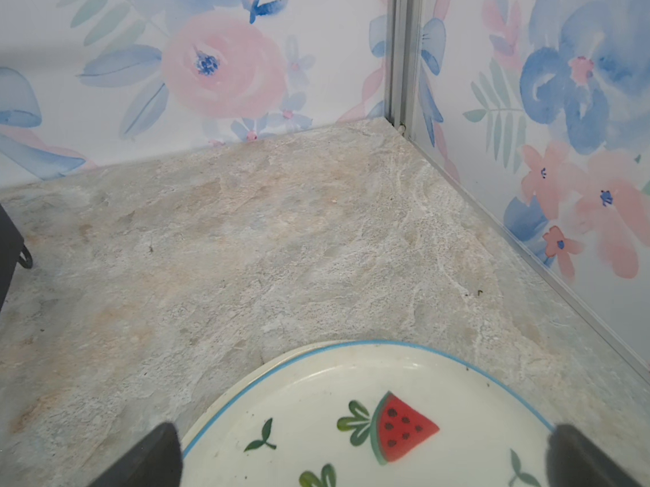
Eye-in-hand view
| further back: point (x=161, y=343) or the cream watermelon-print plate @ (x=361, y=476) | Point (x=161, y=343). |
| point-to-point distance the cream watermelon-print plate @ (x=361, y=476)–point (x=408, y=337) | 0.10 m. |
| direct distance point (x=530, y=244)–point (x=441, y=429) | 0.26 m. |
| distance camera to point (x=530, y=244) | 0.39 m. |
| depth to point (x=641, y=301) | 0.29 m. |
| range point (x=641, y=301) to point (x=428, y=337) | 0.18 m. |
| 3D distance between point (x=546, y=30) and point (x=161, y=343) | 0.39 m. |
